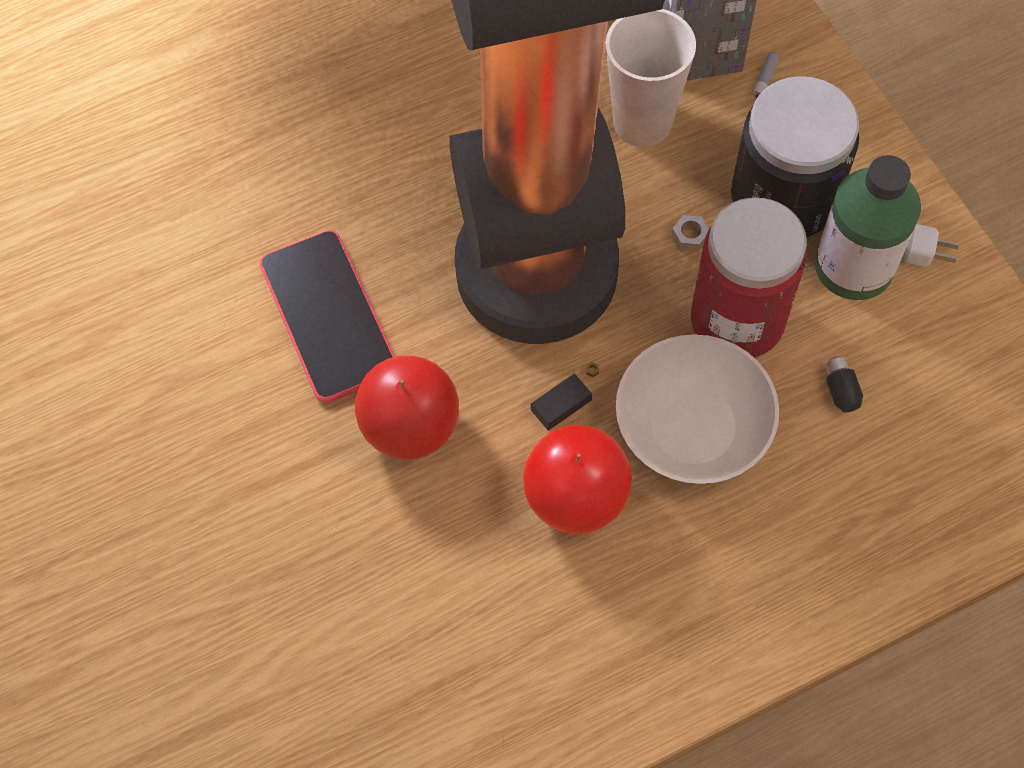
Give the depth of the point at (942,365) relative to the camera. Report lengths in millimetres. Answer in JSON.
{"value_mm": 1170}
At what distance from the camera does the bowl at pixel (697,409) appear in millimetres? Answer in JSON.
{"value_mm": 1154}
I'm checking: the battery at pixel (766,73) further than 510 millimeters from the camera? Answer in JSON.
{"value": true}
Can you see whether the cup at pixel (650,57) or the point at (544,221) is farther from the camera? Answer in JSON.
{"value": "cup at pixel (650,57)"}
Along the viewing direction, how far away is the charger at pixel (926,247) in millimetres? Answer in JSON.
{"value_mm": 1187}
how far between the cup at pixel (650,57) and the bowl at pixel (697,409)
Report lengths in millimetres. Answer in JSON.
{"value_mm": 297}
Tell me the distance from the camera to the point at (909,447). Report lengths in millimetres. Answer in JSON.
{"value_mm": 1142}
